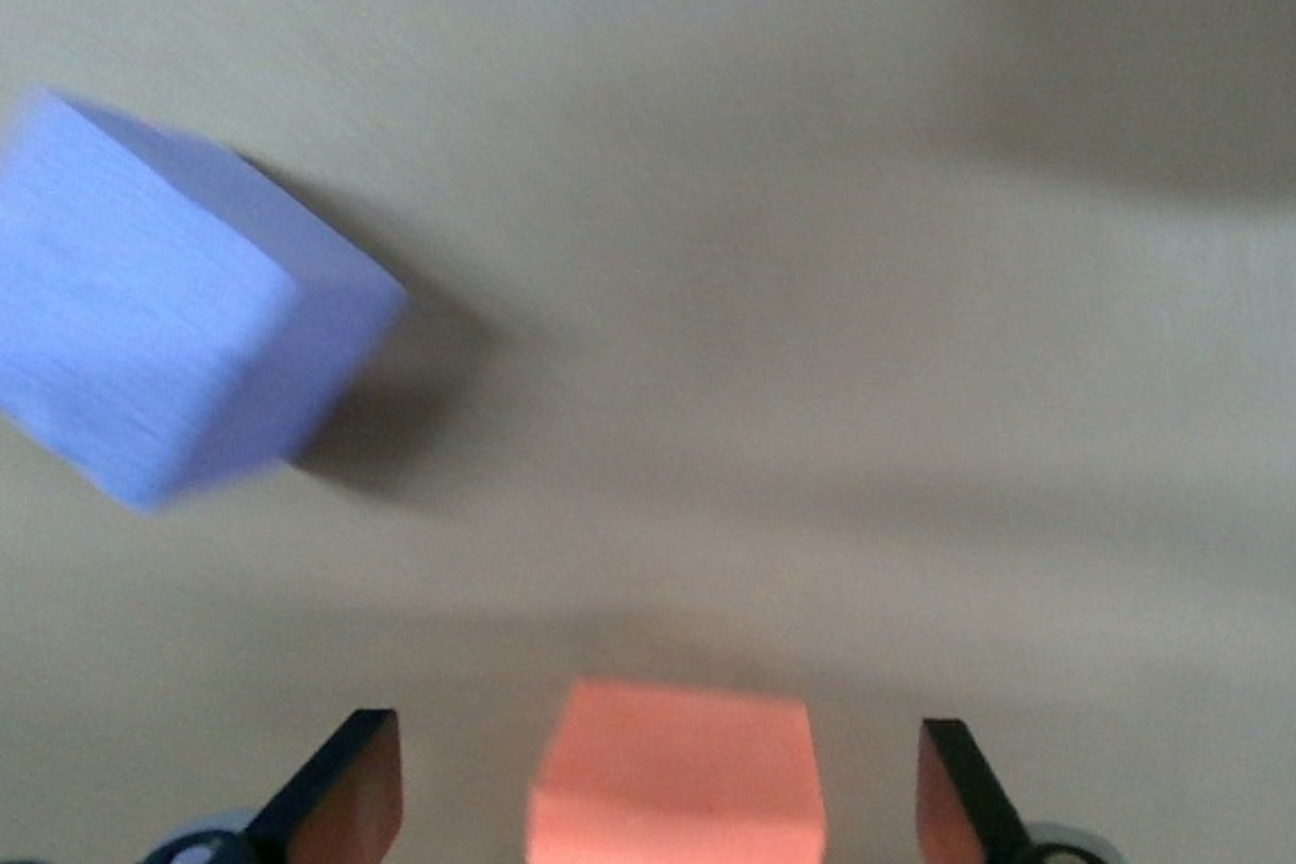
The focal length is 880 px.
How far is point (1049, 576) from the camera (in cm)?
23.2
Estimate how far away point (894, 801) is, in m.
0.242
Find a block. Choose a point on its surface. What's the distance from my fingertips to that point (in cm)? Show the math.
Where the fingertips would meet: at (661, 761), depth ≈ 16.4 cm
Block: at (676, 815), depth ≈ 18.2 cm
Forward = object depth - fingertip depth = 18.2 - 16.4 = 1.8 cm
Right of the fingertips ≈ 0.2 cm
Down from the fingertips ≈ 1.8 cm
Total distance = sqrt(forward^2 + right^2 + down^2) = sqrt(1.8^2 + 0.2^2 + 1.8^2) = 2.6 cm
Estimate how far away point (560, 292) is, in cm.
22.2
